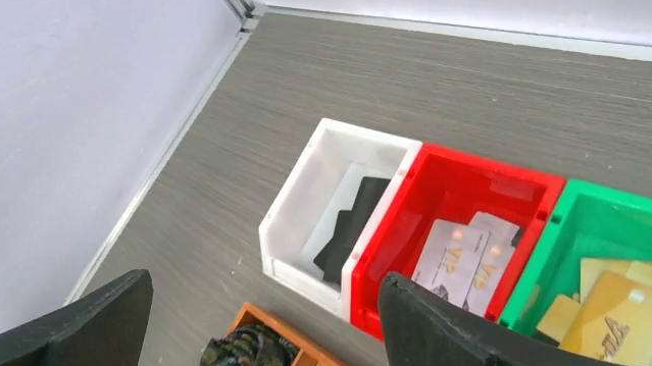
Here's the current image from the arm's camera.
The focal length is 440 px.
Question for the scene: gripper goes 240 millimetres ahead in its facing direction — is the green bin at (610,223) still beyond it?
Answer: no
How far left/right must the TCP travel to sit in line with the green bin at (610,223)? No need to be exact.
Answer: Measured left/right from the fingertips, the green bin at (610,223) sits 267 millimetres right.
